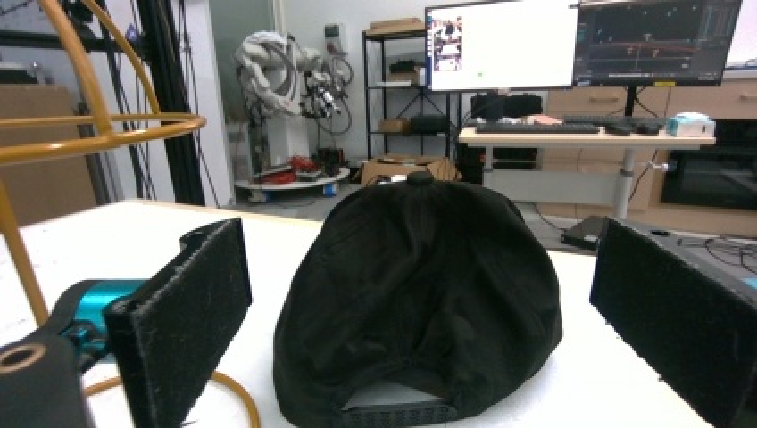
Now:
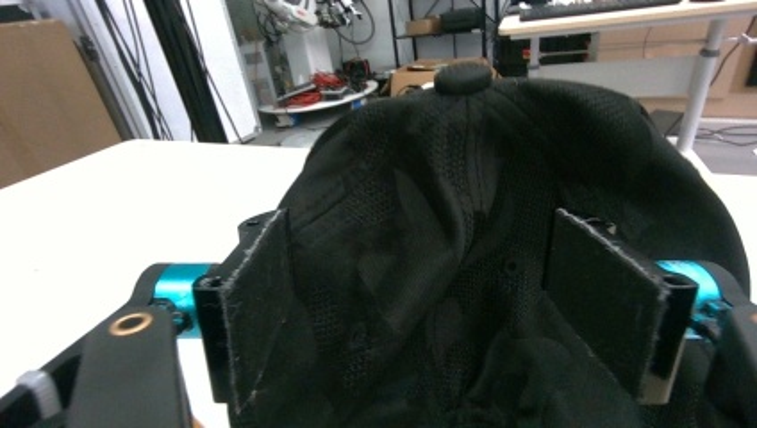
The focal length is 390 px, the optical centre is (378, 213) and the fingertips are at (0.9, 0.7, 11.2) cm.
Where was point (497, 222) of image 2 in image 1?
[435, 253]
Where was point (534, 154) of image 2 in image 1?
[454, 218]
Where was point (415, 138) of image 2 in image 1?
[396, 203]
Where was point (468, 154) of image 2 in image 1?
[421, 213]
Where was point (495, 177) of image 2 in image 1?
[434, 227]
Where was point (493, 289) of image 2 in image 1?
[432, 292]
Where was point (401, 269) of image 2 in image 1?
[384, 266]
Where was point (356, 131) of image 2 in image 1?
[365, 198]
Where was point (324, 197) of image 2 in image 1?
[346, 230]
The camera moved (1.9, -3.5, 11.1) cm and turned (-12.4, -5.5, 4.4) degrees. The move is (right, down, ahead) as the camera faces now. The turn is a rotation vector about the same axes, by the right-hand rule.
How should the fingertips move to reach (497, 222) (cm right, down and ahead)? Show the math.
Same point in image 1: (435, 253)
Lens distortion: small
With the camera's turn undone = (435, 253) rotated by (12.4, 5.5, -4.4) degrees = (474, 162)
Disparity in y = 162 - 222 = -60 px
Pixels from centre = 162 - 213 = -51 px
Depth = (focal length * move down - pixels from centre * move ahead) / disparity = (390 * (-3.5) - (-51) * 11.1) / (-60) = (-1365 - (-566.1)) / (-60) = -798.9 / (-60) = 13.3 cm
Right of the camera = (x - centre x) * depth / focal length = (497 - 378) * 13.3 / 390 = 4.1 cm
Down from the camera = (y - centre y) * depth / focal length = (222 - 213) * 13.3 / 390 = 0.3 cm
From the fingertips = (right, down, depth) - fingertips = (4.1, 0.3, 13.3) - (0.9, 0.7, 11.2) = (3.2, -0.4, 2.1) cm
If I closed now, would that point be between the fingertips? no
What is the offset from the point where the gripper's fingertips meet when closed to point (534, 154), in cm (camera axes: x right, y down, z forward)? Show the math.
Same point in image 1: (454, 218)
Lens distortion: small
With the camera's turn undone = (454, 218) rotated by (12.4, 5.5, -4.4) degrees = (493, 124)
Disparity in x = 493 - 534 = -41 px
Pixels from centre = 493 - 378 = 115 px
Depth = (focal length * move right - pixels from centre * move ahead) / disparity = (390 * 1.9 - 115 * 11.1) / (-41) = (741 - 1276.5) / (-41) = -535.5 / (-41) = 13.1 cm
Right of the camera = (x - centre x) * depth / focal length = (534 - 378) * 13.1 / 390 = 5.2 cm
Down from the camera = (y - centre y) * depth / focal length = (154 - 213) * 13.1 / 390 = -2.0 cm
From the fingertips = (right, down, depth) - fingertips = (5.2, -2.0, 13.1) - (0.9, 0.7, 11.2) = (4.3, -2.7, 1.9) cm
If I closed now, would that point be between the fingertips? no
